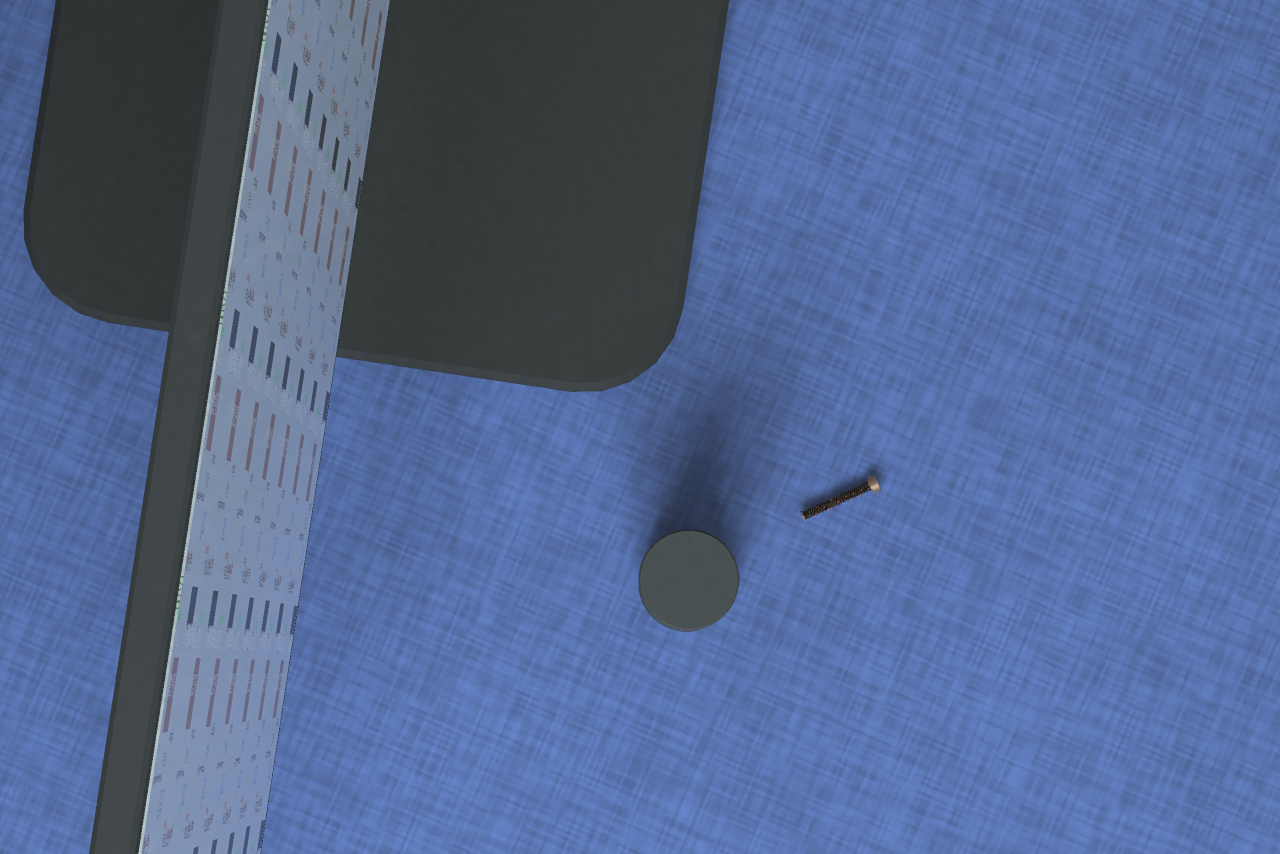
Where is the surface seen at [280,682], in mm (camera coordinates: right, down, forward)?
(-84, 60, 1341)

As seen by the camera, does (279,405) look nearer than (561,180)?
Yes

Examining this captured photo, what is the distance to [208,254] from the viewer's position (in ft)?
3.318

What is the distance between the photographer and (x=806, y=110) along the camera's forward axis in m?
1.463

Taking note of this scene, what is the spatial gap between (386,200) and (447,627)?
110mm

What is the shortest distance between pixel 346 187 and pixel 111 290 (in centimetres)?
15.6

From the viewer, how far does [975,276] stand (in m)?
1.461

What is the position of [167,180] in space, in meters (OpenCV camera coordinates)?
(-0.120, -0.063, 1.452)

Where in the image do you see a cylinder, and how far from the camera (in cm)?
(688, 580), 139.6 cm

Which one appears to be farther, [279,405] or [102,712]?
[102,712]

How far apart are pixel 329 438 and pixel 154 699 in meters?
0.453

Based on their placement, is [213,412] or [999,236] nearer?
[213,412]

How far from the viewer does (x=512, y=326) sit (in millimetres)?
1451

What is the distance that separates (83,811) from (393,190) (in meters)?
0.177

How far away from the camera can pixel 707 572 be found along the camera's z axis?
1.396m

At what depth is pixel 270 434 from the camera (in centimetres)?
118.4

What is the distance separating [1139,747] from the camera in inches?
57.32

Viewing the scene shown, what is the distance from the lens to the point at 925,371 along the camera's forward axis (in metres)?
1.460
